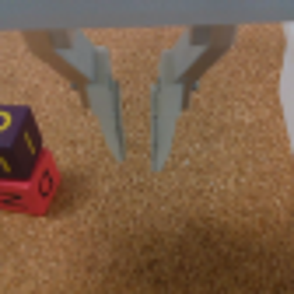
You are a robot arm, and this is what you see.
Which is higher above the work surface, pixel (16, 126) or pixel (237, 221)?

pixel (16, 126)

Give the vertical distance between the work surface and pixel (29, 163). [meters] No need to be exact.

0.04m

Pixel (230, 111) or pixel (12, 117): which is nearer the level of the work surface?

pixel (230, 111)

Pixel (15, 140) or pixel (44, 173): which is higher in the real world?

pixel (15, 140)

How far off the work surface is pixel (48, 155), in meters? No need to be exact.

0.03m

